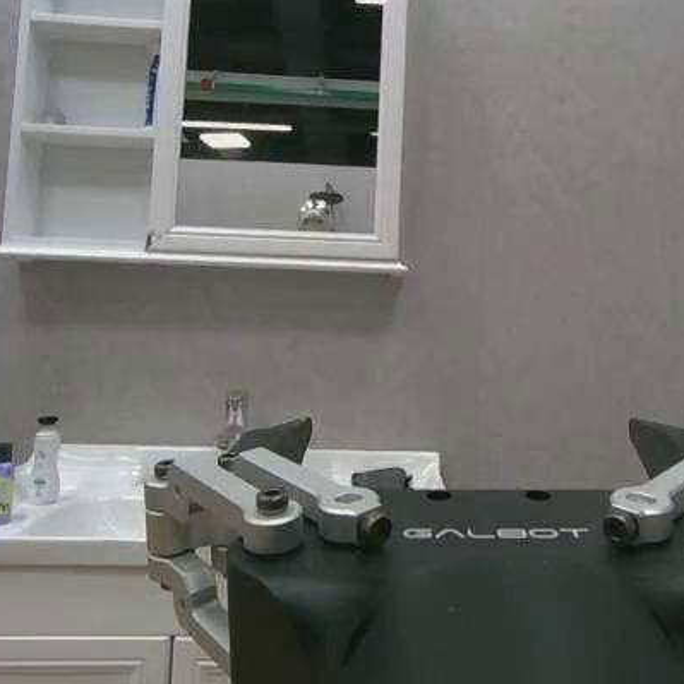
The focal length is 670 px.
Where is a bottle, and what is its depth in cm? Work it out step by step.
Position in the image: (45, 444)
Endpoints: (45, 417), (45, 503)
Apparent size = 503 - 417 = 86 px
Actual size: about 14.1 cm
Distance from the camera = focal length * actual size / apparent size = 670 * 14.1 / 86 = 109.8 cm
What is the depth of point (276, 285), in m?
1.349
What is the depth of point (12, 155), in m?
1.244
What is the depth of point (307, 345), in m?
1.346
